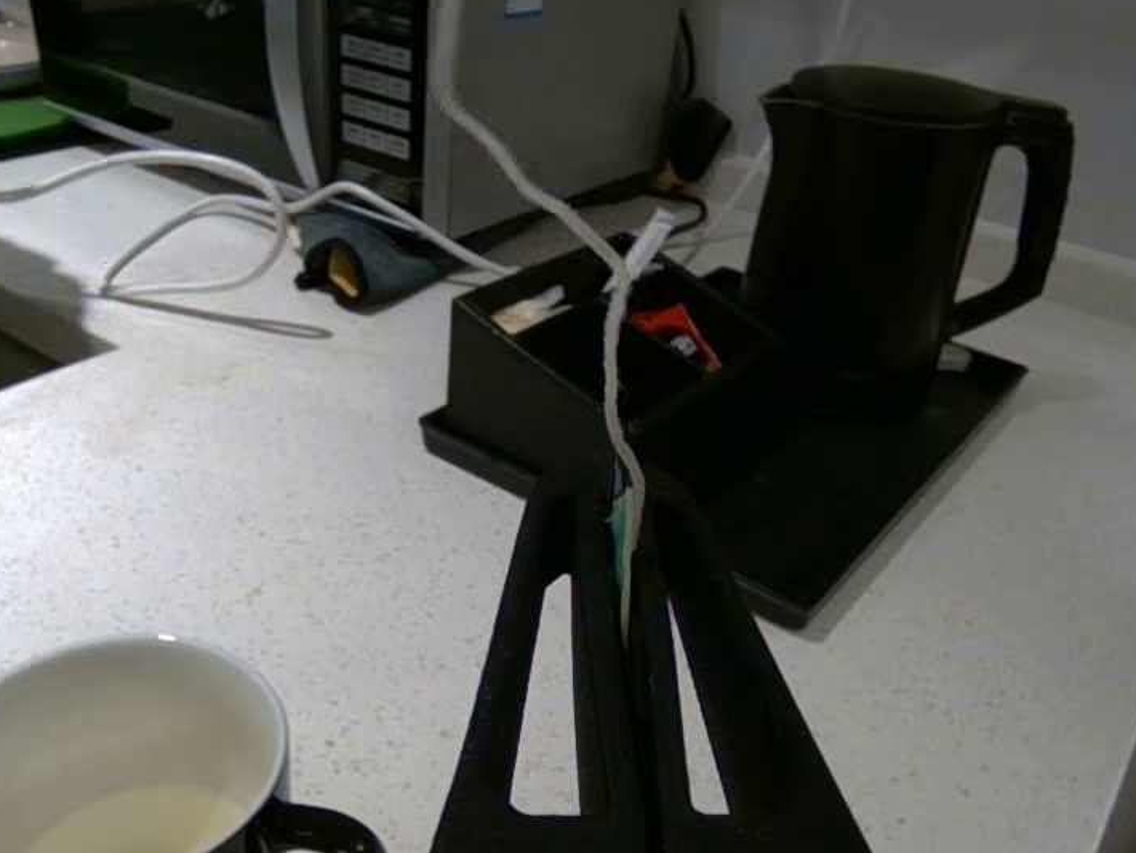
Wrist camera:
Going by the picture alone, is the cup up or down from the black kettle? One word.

down

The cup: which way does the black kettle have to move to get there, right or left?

left

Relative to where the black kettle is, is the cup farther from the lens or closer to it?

closer

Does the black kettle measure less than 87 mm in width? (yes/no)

no

